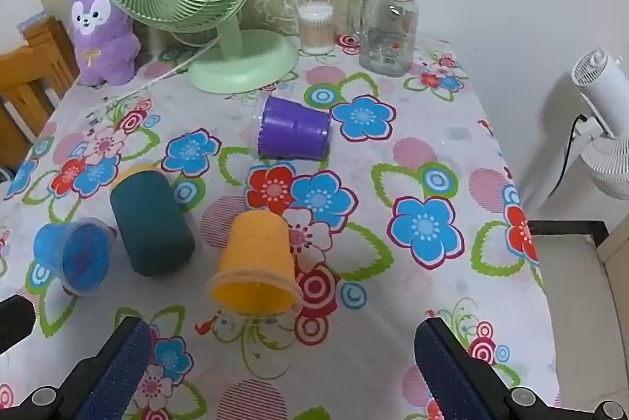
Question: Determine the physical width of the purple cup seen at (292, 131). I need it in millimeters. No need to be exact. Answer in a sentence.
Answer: In reality, the purple cup seen at (292, 131) is 74 mm wide.

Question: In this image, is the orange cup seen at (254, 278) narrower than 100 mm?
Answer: yes

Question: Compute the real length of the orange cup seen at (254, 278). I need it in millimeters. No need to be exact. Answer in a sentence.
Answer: Measured along its longest side, the orange cup seen at (254, 278) is about 90 mm.

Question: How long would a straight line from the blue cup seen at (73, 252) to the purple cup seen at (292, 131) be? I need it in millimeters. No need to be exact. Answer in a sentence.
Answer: The real-world distance between the blue cup seen at (73, 252) and the purple cup seen at (292, 131) is approximately 257 mm.

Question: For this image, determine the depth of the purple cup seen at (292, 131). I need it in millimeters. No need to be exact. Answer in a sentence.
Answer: The distance between the lens and the purple cup seen at (292, 131) is 363 mm.

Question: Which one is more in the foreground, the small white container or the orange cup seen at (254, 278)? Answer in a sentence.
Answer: Of the small white container and the orange cup seen at (254, 278), the camera is closer to the orange cup.

